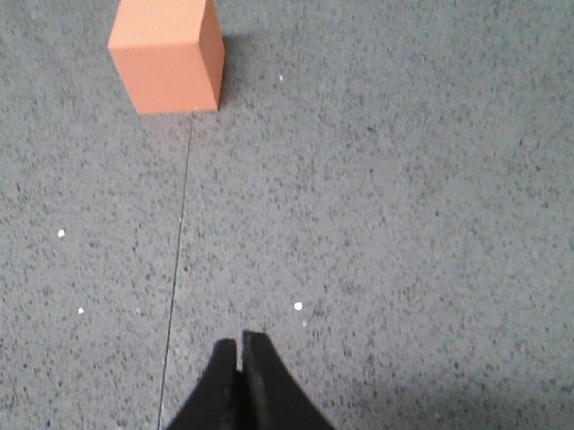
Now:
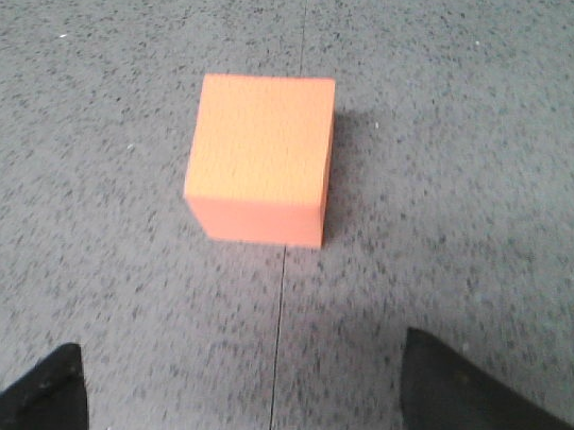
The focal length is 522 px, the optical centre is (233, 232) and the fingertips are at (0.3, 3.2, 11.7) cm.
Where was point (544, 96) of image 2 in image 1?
[368, 11]
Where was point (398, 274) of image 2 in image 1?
[271, 118]
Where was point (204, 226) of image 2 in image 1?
[132, 98]
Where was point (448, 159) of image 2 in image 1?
[304, 51]
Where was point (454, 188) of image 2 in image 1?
[309, 67]
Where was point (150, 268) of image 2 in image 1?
[94, 136]
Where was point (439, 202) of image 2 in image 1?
[299, 75]
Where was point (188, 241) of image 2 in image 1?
[122, 118]
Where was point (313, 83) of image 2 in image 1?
out of view
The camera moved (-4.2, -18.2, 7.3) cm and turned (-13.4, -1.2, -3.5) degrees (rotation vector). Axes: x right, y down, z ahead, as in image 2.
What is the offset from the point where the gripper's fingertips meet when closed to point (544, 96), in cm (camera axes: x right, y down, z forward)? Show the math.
Same point in image 1: (368, 11)
Lens distortion: small
Corrected for the turn = (368, 11) rotated by (13.4, 1.2, 3.5) degrees = (419, -143)
Shift in y = -143 − 96 = -239 px
Pixels from centre = -143 − 232 = -375 px
Depth = (focal length × move down − pixels from centre × move ahead) / shift = (522 × (-18.2) − (-375) × 7.3) / (-239) = (-9500.4 − (-2737.5)) / (-239) = -6762.9 / (-239) = 28.3 cm
Right of the camera ≈ 16.7 cm
Down from the camera ≈ -7.3 cm
Offset = (right, down, depth) − fingertips = (16.7, -7.3, 28.3) − (0.3, 3.2, 11.7) = (16.4, -10.5, 16.6) cm
Between the fingers? no
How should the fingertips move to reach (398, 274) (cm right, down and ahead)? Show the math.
Same point in image 1: (271, 118)
Lens distortion: small
Corrected for the turn = (271, 118) rotated by (13.4, 1.2, 3.5) degrees = (297, -17)
Shift in y = -17 − 274 = -291 px
Pixels from centre = -17 − 232 = -249 px
Depth = (focal length × move down − pixels from centre × move ahead) / shift = (522 × (-18.2) − (-249) × 7.3) / (-291) = (-9500.4 − (-1817.7)) / (-291) = -7682.7 / (-291) = 26.4 cm
Right of the camera = (x − centre x) × depth / focal length = (398 − 233) × 26.4 / 522 = 8.3 cm
Down from the camera = (y − centre y) × depth / focal length = (274 − 232) × 26.4 / 522 = 2.1 cm
Offset = (right, down, depth) − fingertips = (8.3, 2.1, 26.4) − (0.3, 3.2, 11.7) = (8.0, -1.1, 14.7) cm
Between the fingers? no
